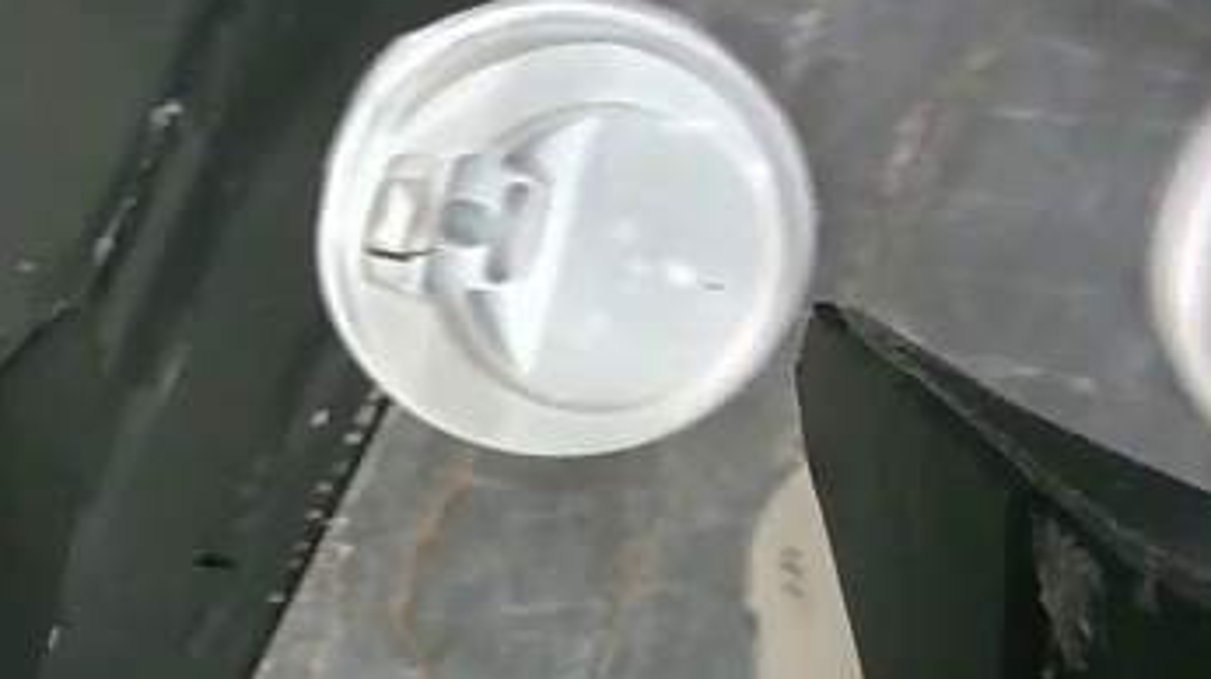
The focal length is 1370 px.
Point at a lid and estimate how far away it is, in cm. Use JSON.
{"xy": [568, 197], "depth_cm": 24.5}
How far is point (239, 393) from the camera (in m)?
0.268
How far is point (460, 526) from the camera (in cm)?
27.8
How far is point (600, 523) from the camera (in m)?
0.278
